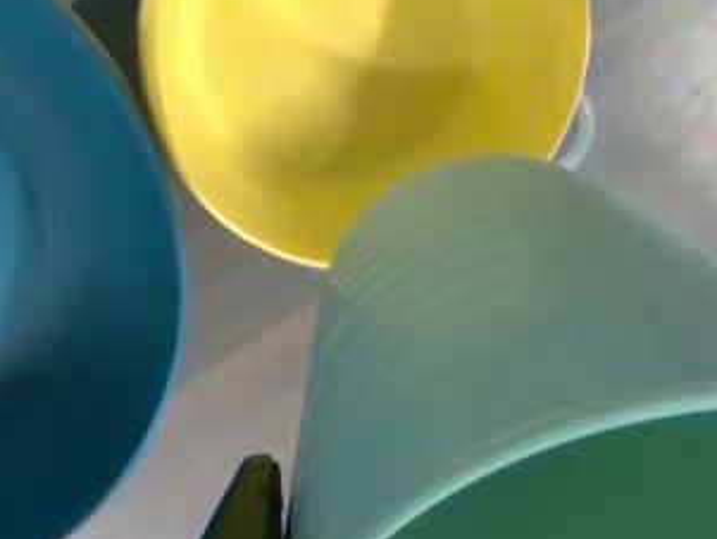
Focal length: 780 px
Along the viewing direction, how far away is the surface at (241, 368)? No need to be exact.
about 298mm
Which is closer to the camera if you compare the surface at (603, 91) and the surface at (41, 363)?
the surface at (41, 363)
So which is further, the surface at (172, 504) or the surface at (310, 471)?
the surface at (172, 504)
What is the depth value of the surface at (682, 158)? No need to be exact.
about 315mm
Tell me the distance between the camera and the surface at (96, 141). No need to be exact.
about 203mm
